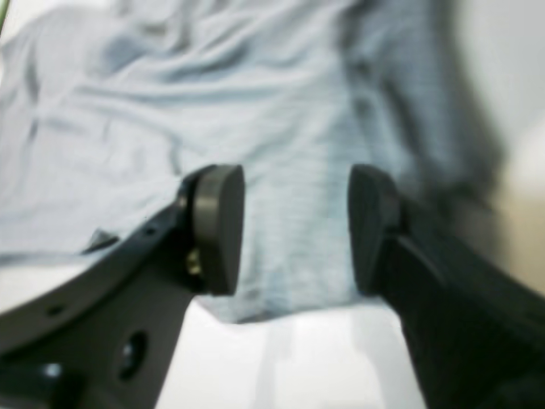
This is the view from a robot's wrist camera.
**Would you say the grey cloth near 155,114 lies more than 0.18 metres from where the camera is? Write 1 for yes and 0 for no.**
1

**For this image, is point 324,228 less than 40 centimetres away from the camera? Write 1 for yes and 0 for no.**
1

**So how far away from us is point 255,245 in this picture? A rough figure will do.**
22 centimetres.

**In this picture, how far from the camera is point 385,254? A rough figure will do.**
8 centimetres.

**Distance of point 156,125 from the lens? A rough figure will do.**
30 centimetres.

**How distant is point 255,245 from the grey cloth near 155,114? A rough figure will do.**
17 centimetres.

